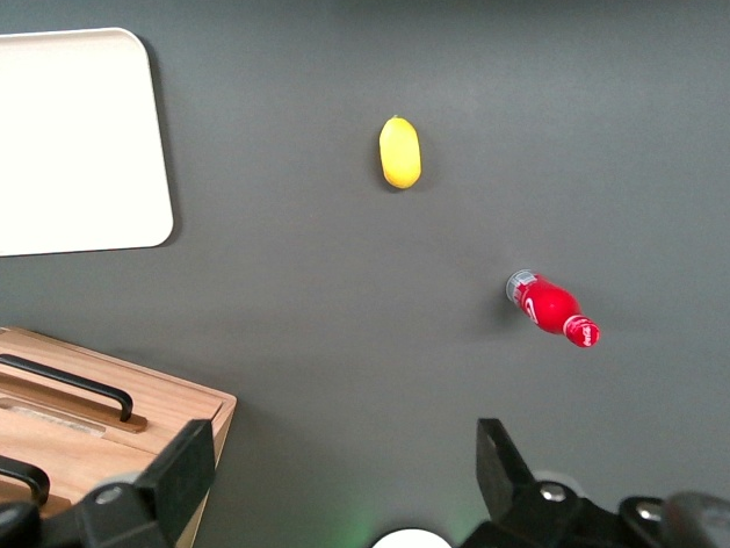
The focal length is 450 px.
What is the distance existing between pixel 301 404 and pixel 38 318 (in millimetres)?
377

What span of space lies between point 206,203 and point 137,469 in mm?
316

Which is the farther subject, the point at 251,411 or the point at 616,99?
the point at 251,411

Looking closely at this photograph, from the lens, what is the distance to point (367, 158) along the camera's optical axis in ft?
1.854

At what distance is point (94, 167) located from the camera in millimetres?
566

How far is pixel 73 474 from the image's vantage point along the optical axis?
40.4 centimetres

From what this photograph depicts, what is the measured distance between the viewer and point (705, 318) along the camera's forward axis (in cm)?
61.2

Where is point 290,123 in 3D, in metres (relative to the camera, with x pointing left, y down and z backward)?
(0.093, -0.187, -0.556)

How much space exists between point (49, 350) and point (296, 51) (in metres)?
0.500

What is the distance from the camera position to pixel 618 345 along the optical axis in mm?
620

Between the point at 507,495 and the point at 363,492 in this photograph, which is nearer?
the point at 507,495

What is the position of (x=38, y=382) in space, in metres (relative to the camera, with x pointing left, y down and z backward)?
(0.375, 0.125, -0.511)

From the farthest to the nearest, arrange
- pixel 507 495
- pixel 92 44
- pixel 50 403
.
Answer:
pixel 92 44
pixel 50 403
pixel 507 495

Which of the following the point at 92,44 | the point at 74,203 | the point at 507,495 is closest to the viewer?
the point at 507,495

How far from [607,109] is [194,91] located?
514 millimetres

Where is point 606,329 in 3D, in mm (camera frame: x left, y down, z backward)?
(-335, 77, -615)

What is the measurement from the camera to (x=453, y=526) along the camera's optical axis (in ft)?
2.240

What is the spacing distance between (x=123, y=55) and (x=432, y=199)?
41.7 cm

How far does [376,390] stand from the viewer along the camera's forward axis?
0.633m

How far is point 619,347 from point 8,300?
2.760ft

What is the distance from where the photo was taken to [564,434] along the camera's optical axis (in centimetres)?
64.9

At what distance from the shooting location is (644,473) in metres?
0.664

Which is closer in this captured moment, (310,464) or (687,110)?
(687,110)
